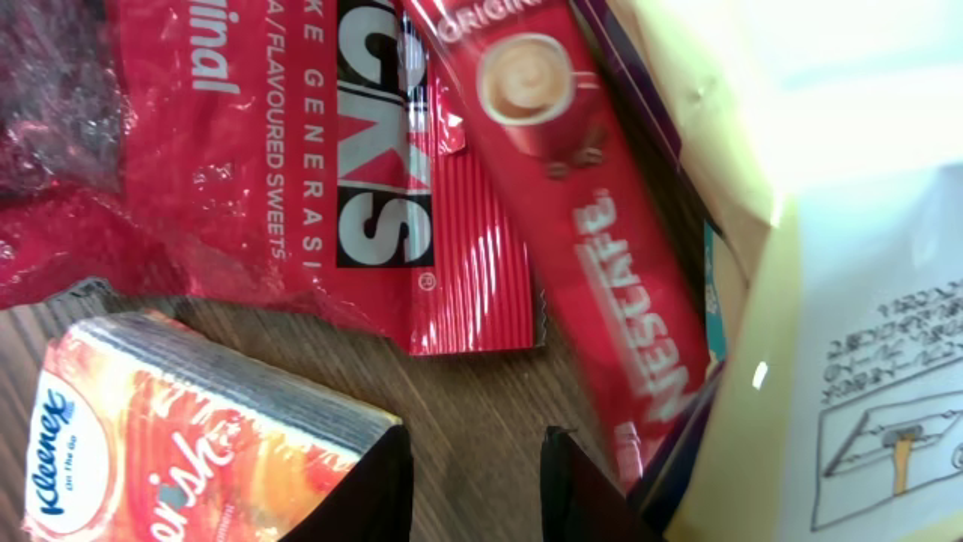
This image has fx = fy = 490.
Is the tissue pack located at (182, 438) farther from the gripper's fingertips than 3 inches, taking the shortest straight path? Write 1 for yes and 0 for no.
0
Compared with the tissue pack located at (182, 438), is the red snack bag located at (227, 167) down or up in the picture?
Up.
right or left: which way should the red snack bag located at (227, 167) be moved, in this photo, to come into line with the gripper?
Right.
